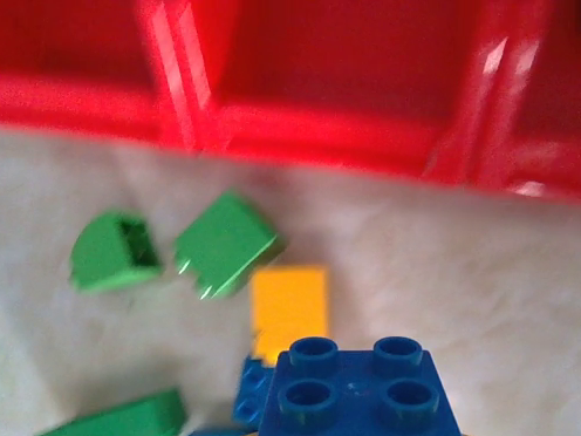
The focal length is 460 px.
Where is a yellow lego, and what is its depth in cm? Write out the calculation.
Position in the image: (289, 294)
Edges: (253, 315), (327, 315)
Apparent span = 327 − 253 = 74 px
Physical span ≈ 3.3 cm
Distance from the camera = focal length × physical span ÷ apparent span = 460 × 3.3 ÷ 74 = 20.5 cm
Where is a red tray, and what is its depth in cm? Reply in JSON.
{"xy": [496, 95], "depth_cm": 16.8}
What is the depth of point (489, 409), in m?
0.229
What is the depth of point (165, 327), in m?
0.244
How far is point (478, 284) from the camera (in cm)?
22.9
